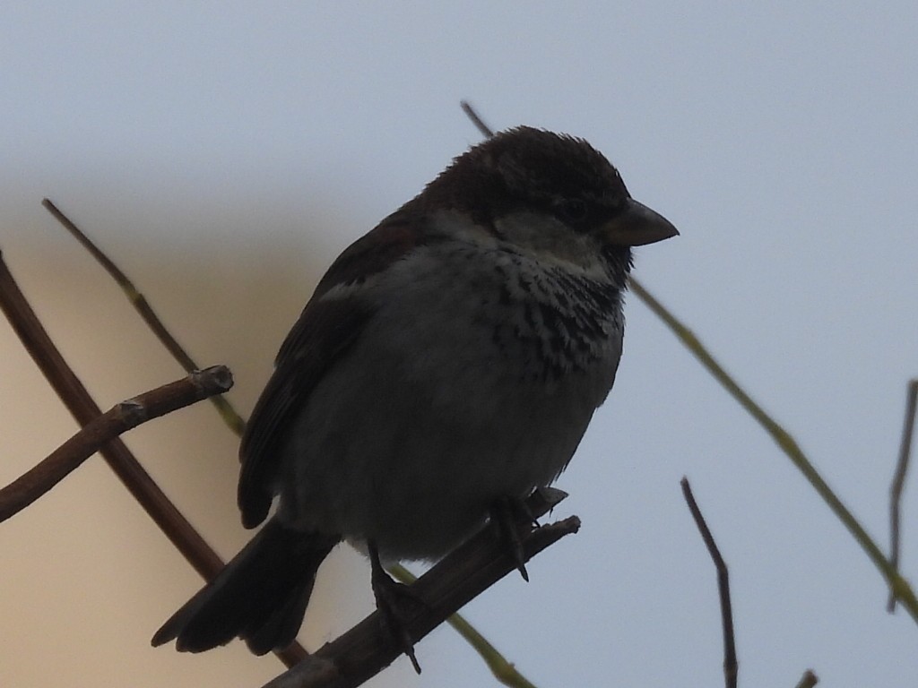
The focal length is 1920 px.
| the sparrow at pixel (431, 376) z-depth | 0.382 m. |
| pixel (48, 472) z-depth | 0.289 m. |
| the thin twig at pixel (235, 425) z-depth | 0.372 m. |
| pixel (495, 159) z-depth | 0.435 m. |
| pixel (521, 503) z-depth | 0.399 m. |
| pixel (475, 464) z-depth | 0.389 m. |
